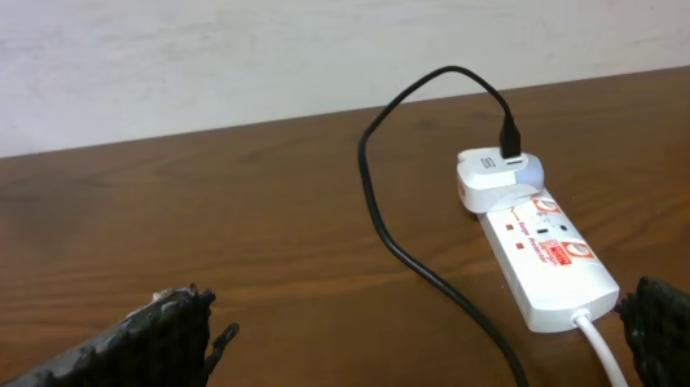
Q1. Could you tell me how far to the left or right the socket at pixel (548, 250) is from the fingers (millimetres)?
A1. That's 99 millimetres right.

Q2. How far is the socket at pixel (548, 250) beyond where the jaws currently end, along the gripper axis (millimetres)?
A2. Around 178 millimetres forward.

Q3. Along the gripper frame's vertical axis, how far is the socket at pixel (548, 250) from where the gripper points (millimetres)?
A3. It's 105 millimetres down.

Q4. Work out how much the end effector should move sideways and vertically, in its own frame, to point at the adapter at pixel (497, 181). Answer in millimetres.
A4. Shift 71 millimetres right and 78 millimetres down.

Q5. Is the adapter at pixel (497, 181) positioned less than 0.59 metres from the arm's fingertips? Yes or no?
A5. Yes

